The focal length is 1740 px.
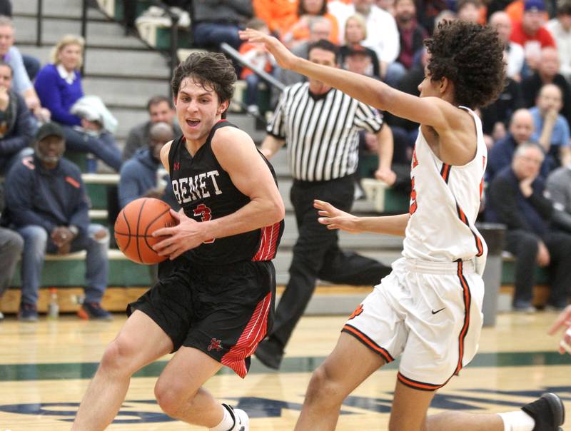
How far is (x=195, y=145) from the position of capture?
6.95m

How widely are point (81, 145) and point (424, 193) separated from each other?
987 centimetres

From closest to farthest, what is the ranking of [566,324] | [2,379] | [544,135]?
[566,324]
[2,379]
[544,135]

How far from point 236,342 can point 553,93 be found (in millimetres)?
12492

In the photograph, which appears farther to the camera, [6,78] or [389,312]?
[6,78]

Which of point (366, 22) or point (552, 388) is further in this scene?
point (366, 22)

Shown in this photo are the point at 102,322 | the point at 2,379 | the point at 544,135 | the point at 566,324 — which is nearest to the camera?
the point at 566,324

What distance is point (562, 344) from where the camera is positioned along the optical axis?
5.87 metres

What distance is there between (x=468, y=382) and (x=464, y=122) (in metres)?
4.89

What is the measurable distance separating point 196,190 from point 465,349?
4.18 feet

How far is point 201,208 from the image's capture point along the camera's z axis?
6983mm

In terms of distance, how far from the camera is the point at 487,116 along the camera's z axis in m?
19.3

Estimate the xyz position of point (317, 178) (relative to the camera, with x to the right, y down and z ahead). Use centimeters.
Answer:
(21, -25, 1143)

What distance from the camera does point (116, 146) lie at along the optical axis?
16.2 m

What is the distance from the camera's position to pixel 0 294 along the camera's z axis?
13.4 m

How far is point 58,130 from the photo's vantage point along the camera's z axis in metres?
13.9

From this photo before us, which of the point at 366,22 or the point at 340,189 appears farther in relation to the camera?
the point at 366,22

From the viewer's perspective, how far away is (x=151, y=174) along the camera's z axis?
14.9 m

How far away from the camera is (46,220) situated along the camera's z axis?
14.0 metres

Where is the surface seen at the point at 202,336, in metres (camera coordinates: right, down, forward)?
(-0.32, 0.47, 6.76)

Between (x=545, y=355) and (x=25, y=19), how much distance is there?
8.25 m

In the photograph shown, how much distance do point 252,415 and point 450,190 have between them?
2.93 m

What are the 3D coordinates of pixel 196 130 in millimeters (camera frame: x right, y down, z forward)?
(-347, -333, 6799)
